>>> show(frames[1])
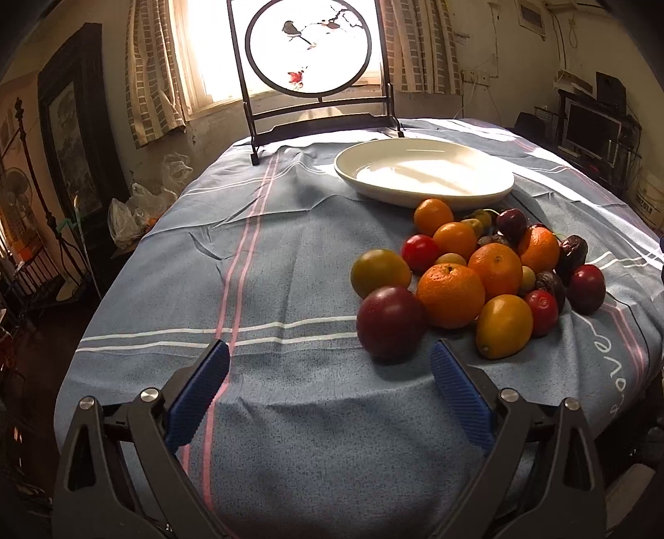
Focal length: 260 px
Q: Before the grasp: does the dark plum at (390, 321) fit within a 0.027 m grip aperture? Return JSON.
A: {"estimate": false}
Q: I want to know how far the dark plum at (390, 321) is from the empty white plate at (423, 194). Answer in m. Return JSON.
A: {"estimate_m": 0.153}
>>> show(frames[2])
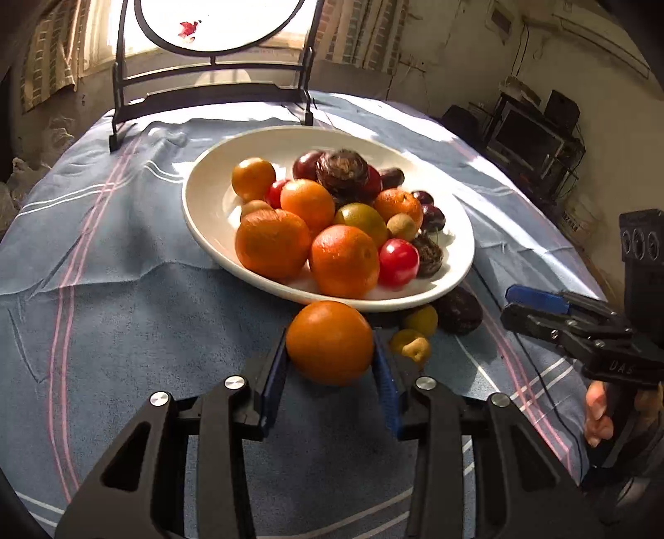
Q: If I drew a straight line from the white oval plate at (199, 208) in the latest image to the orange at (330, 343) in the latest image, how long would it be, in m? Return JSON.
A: {"estimate_m": 0.138}
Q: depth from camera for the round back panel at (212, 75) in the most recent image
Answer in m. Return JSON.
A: {"estimate_m": 0.753}
